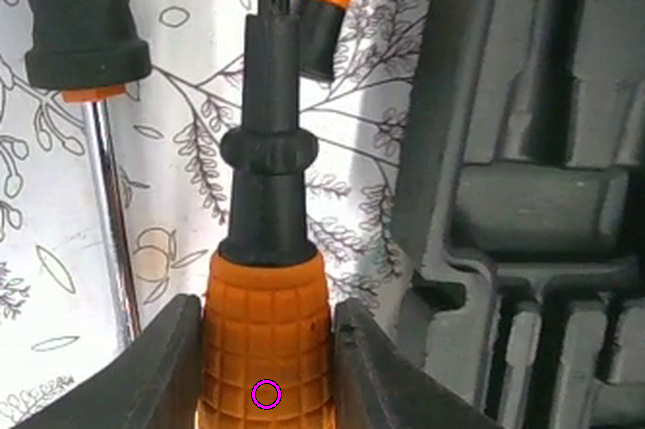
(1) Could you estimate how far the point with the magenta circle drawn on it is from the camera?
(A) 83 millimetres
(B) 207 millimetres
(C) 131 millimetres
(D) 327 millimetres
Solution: C
